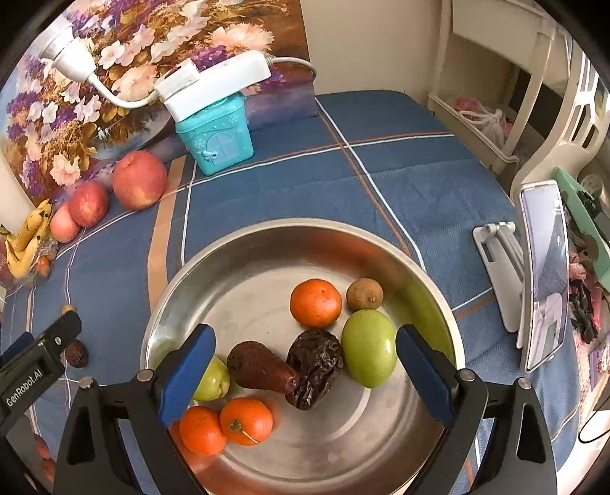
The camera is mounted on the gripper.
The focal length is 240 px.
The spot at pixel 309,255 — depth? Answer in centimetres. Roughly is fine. It's roughly 19 centimetres from the lens.
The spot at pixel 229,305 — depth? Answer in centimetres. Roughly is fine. It's roughly 18 centimetres from the lens.
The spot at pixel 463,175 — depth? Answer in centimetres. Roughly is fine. It's roughly 23 centimetres from the lens.
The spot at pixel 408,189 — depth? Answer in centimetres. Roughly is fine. It's roughly 22 centimetres from the lens.
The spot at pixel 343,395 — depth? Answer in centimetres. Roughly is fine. It's roughly 15 centimetres from the lens.
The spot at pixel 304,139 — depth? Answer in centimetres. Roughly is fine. It's roughly 27 centimetres from the lens.
